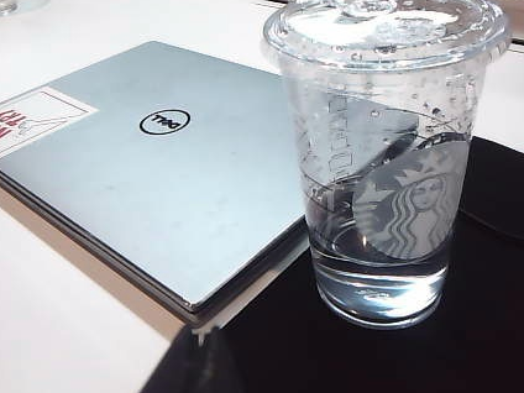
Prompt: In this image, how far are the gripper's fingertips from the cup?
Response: About 13.5 centimeters

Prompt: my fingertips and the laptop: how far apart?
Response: About 31.5 centimeters

